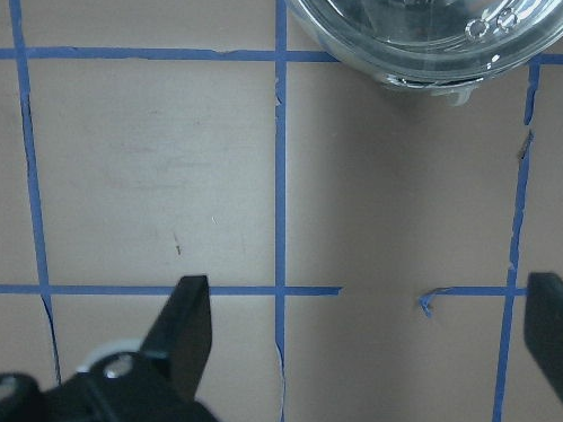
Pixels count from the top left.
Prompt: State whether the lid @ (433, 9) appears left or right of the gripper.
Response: Right.

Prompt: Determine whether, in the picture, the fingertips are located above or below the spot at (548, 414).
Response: Above.

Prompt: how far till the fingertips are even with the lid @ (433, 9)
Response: About 30.6 centimeters.

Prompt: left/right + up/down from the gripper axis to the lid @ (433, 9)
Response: 6.9 centimeters to the right, 10.3 centimeters up.

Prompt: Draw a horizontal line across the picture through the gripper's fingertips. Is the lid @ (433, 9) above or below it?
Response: Above.

